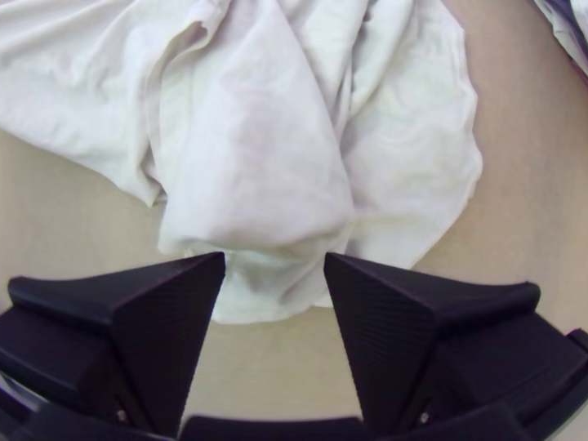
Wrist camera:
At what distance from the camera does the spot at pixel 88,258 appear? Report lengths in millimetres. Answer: About 200 mm.
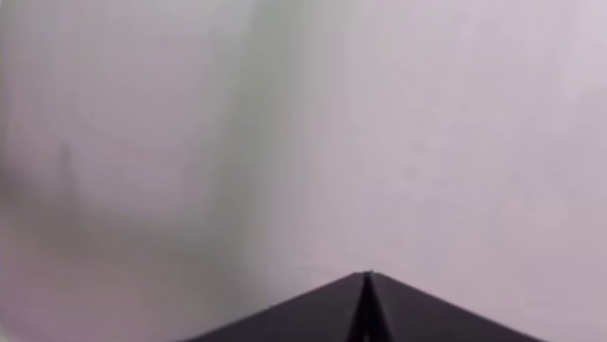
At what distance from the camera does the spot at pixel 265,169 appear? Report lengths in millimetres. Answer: About 637 mm.
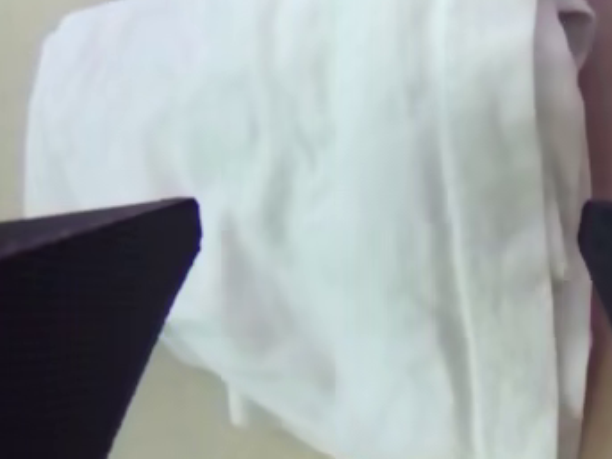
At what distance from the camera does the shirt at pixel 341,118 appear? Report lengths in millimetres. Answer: About 144 mm.
